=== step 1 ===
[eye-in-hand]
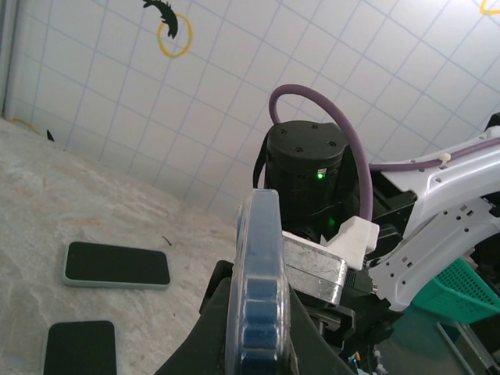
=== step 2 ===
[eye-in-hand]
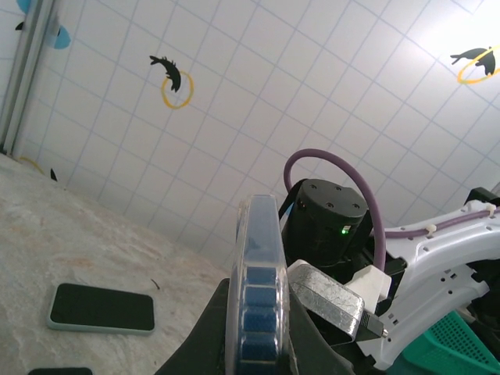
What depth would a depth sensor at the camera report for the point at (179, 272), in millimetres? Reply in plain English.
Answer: About 624 mm from the camera.
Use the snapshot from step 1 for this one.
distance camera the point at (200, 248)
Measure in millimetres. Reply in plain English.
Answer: The camera is 583 mm from the point at (200, 248).
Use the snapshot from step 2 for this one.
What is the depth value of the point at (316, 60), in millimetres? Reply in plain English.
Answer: The depth is 626 mm.
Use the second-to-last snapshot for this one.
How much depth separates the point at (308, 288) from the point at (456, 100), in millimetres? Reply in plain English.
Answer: The point at (456, 100) is 516 mm farther back.
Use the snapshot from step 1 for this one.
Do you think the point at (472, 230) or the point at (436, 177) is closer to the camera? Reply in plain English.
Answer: I'd say the point at (436, 177).
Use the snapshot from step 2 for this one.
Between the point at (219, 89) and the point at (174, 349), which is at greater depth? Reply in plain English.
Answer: Looks like the point at (219, 89).
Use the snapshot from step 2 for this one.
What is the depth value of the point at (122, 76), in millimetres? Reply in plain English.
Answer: Somewhere near 642 mm.
